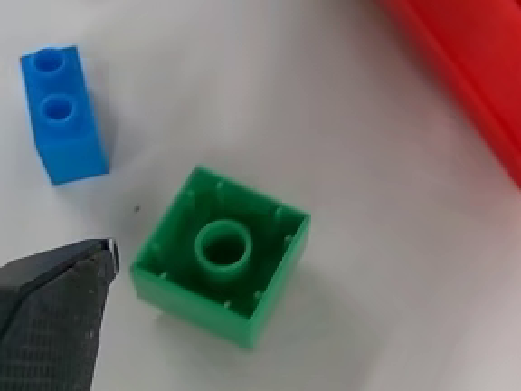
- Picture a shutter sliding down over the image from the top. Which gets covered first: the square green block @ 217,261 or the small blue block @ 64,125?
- the small blue block
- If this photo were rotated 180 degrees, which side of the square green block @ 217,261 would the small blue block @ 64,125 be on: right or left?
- right
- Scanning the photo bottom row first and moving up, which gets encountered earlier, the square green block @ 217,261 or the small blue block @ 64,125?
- the square green block
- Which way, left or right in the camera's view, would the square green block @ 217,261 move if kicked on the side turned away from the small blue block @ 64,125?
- left
